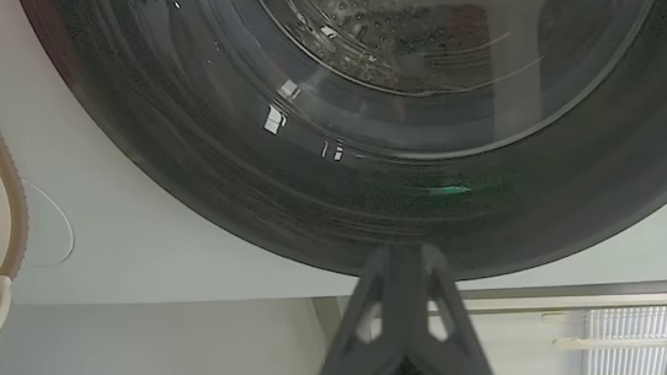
Input: Depth order question: does the point at x=368, y=186 come after the point at x=160, y=283 going away from the camera?
Output: No.
Input: Which is at a greater distance from the camera, the point at x=382, y=49 or the point at x=630, y=11? Tell me briefly.
Output: I think the point at x=382, y=49.
Input: Please report the distance between the lens and the point at x=154, y=95. Tell me briefly.
Output: Around 41.8 centimetres.
Input: What is the true 3D distance from the point at x=382, y=49 to the point at x=368, y=186? Tell me briefly.
Output: 10.2 centimetres
Input: Could you tell me how far apart the point at x=160, y=283 and the point at x=154, y=95 really are? Tell me briefly.
Output: Roughly 22.7 centimetres.
Input: Give me the depth of the point at x=206, y=133. Tell me briefly.
Output: I'd say 43.1 centimetres.
Input: Measure the straight-line distance from the point at x=630, y=11 to the point at x=60, y=54. Tell me briefly.
Output: That's roughly 37.8 centimetres.
Input: Work out how far the point at x=60, y=54 is from the camera's viewpoint. Tell me briefly.
Output: Looks like 41.6 centimetres.
